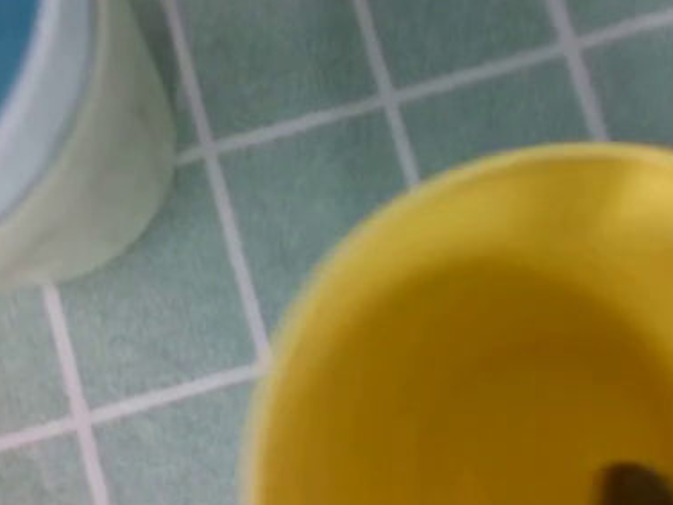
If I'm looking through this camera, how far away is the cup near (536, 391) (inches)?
8.8 in
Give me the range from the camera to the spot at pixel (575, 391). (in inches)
8.7 in
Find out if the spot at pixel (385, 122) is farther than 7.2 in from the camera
Yes
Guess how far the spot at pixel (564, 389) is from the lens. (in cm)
22.2 cm
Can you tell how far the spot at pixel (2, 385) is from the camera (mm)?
237 mm
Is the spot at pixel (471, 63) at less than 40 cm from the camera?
Yes
